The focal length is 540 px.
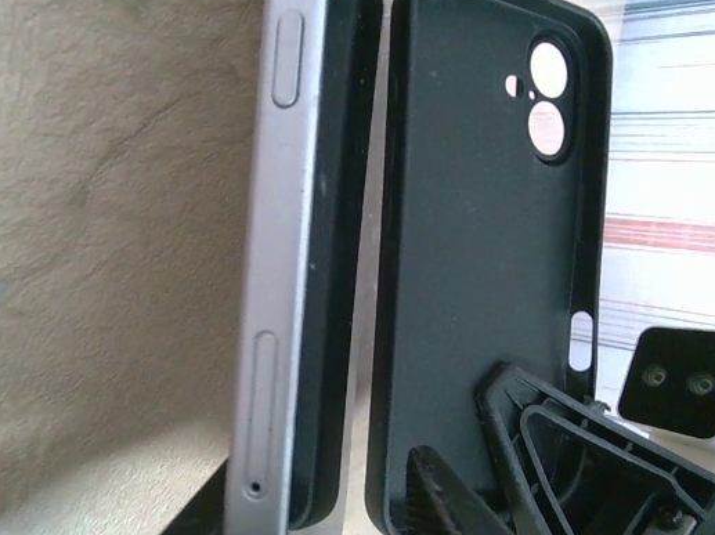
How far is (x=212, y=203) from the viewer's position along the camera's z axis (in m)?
0.105

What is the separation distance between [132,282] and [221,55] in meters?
0.046

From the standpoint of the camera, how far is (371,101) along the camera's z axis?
122 millimetres

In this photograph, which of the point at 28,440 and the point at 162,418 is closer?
the point at 28,440

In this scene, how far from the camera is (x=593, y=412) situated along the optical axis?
16.5 centimetres

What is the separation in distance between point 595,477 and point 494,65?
12.9 centimetres

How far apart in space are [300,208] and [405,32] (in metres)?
0.082

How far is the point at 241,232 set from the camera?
11.4 cm

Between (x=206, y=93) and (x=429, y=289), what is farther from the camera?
(x=429, y=289)

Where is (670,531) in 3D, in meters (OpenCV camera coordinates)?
(0.091, 0.077, 0.158)

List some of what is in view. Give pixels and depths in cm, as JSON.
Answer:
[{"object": "phone", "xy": [277, 278], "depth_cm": 6.7}, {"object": "empty black case", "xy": [488, 237], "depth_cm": 15.5}]

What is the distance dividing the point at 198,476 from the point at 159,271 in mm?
47

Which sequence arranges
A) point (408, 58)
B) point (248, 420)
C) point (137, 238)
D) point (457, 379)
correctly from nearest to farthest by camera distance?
point (248, 420)
point (137, 238)
point (408, 58)
point (457, 379)

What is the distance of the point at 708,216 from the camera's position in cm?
53.5

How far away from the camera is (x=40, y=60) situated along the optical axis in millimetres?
73

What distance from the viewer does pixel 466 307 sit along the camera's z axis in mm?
152

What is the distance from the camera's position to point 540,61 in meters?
0.162

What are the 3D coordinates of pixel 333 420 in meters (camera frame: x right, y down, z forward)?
(-0.005, 0.034, 0.120)
